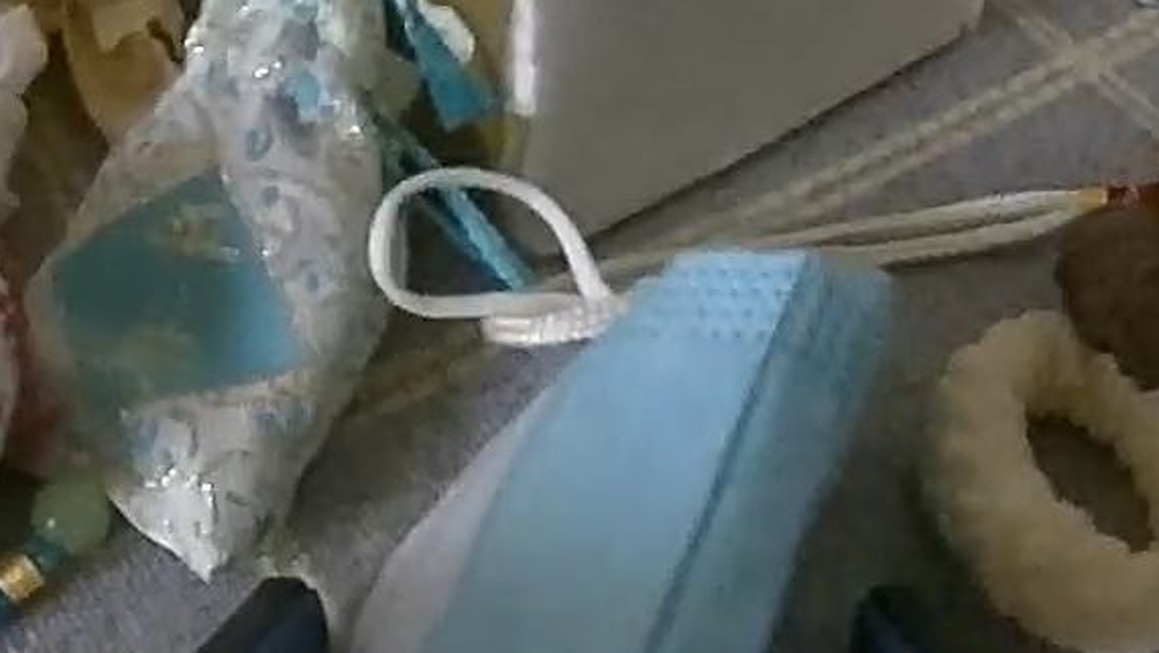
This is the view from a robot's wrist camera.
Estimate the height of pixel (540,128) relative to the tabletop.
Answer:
Relative to the tabletop, the height of pixel (540,128) is 1.0 inches.
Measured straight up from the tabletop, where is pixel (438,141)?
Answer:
Pixel (438,141) is 0.9 inches above the tabletop.
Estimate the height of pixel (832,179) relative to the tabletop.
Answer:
Pixel (832,179) is 0.0 inches above the tabletop.
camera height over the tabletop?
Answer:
The camera is 6.0 inches above the tabletop.
